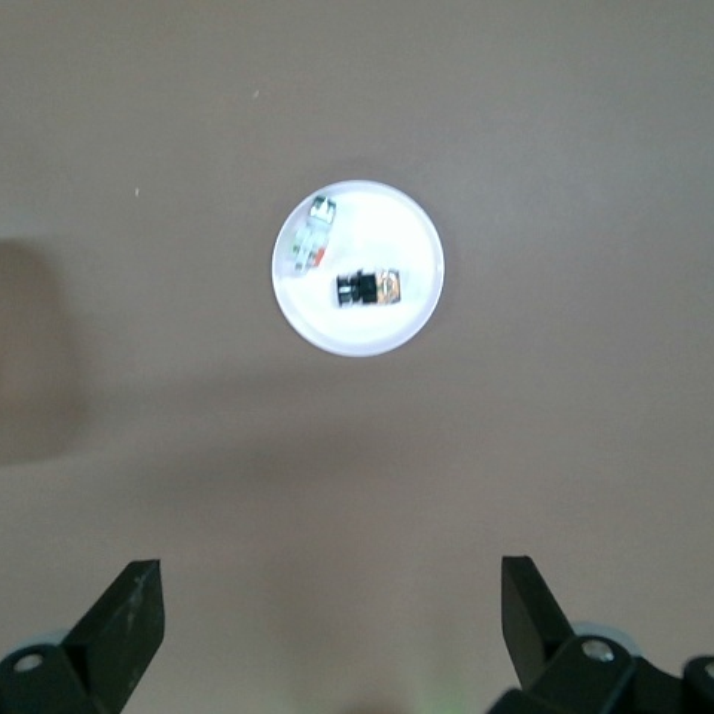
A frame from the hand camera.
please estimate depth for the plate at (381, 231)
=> approximately 621 millimeters
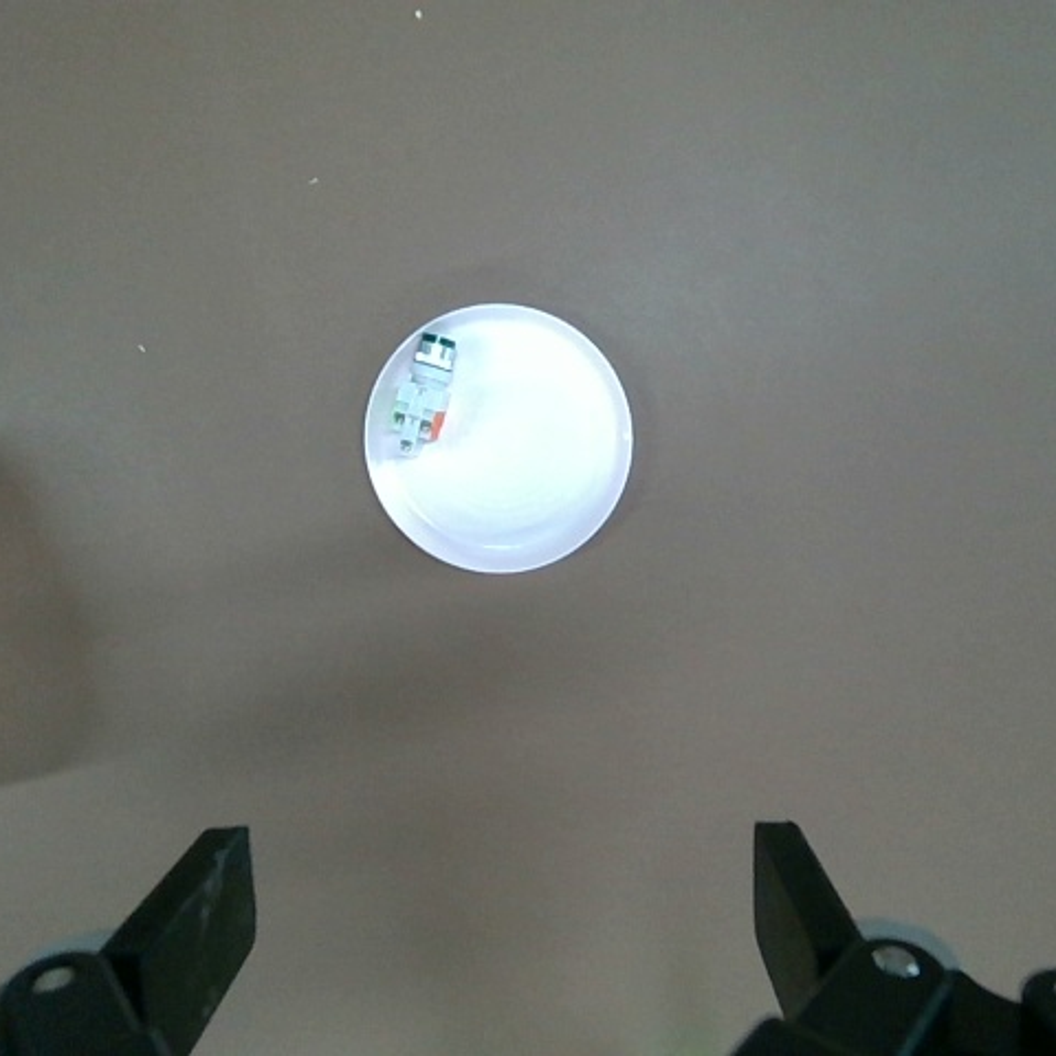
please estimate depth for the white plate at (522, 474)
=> approximately 600 millimeters
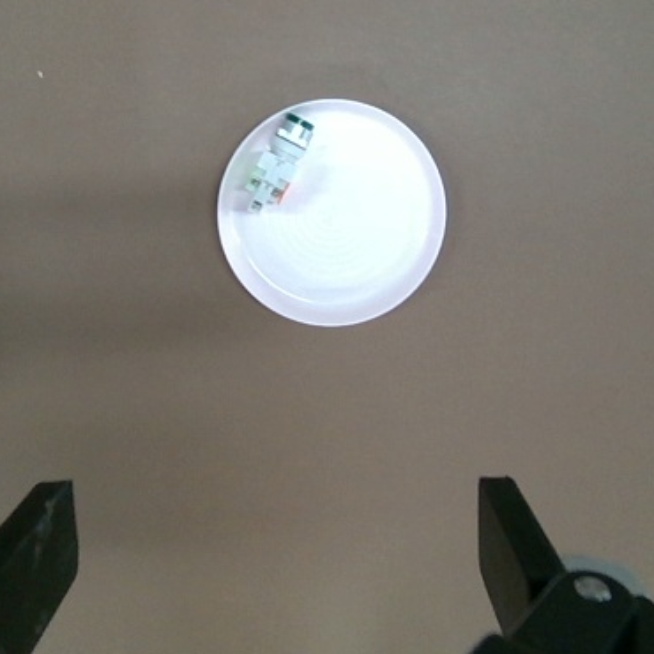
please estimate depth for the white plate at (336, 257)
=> approximately 570 millimeters
